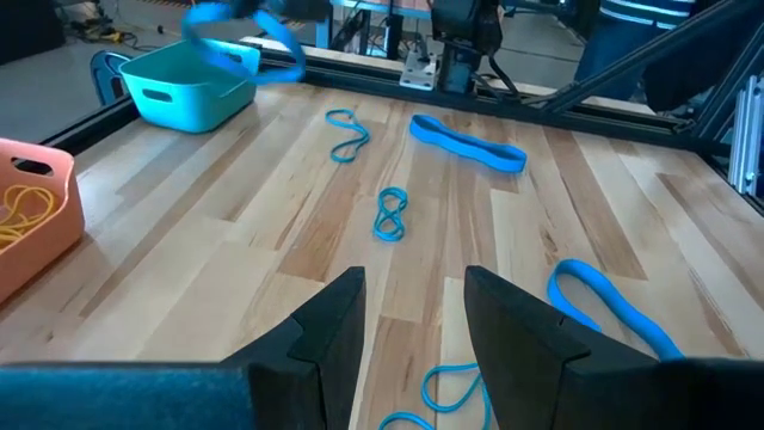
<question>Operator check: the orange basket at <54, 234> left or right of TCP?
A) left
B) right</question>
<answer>A</answer>
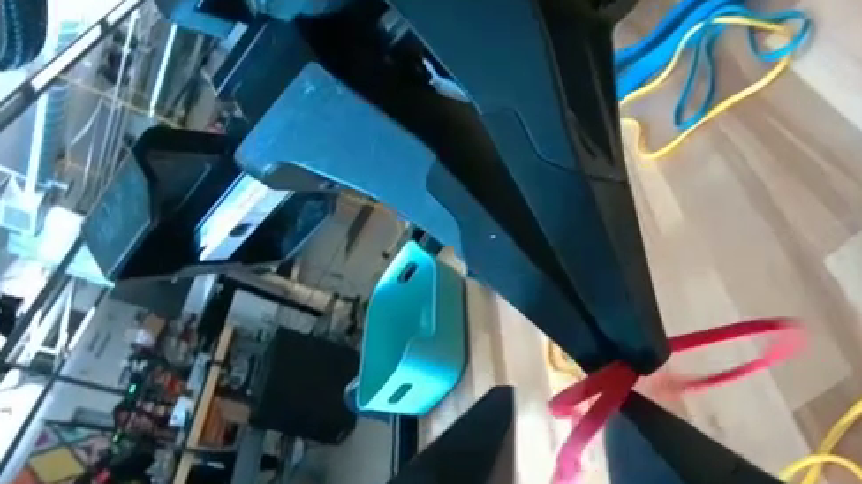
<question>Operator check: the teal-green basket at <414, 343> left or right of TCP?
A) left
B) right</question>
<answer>A</answer>
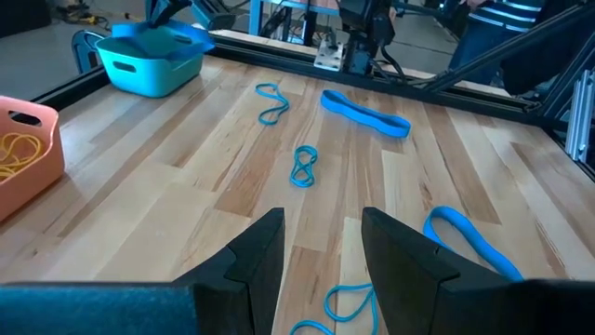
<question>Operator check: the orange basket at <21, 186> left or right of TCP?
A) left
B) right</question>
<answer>A</answer>
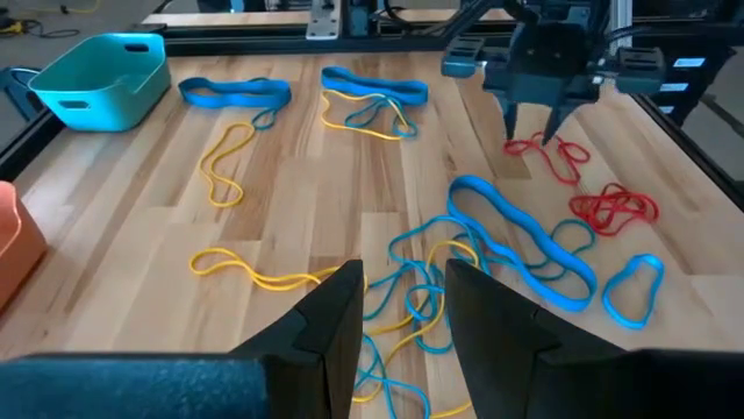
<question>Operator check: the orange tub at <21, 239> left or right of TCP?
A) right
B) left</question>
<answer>B</answer>
